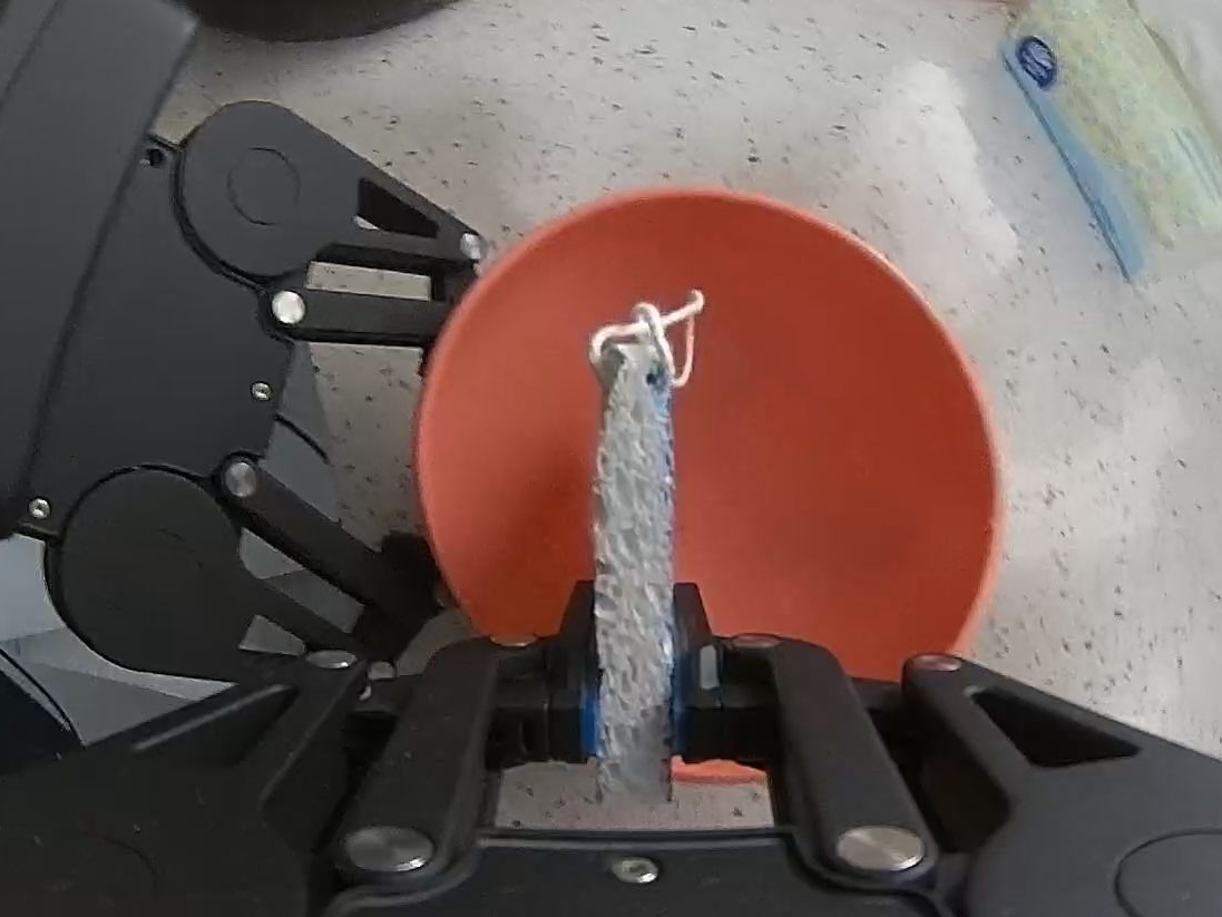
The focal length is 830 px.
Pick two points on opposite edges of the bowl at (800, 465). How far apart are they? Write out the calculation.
Real size ≈ 13.8 cm
Edges: (420, 397), (997, 454)
Apparent size = √((997 − 420)² + (454 − 397)²) = 580 px
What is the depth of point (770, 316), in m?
0.224
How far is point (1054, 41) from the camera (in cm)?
30.8
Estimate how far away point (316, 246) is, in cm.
18.2
